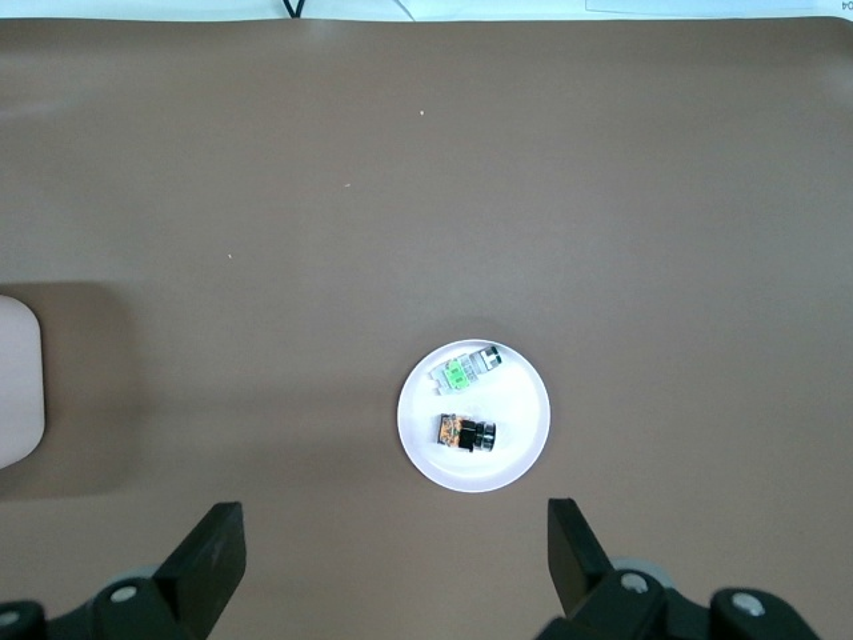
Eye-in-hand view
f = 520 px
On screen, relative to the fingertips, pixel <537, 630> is lower.
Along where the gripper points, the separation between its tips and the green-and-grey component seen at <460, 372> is 43.9 cm.
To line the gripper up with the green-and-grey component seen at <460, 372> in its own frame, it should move 5.1 cm right and 5.1 cm down.
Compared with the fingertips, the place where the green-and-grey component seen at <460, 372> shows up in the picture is higher.
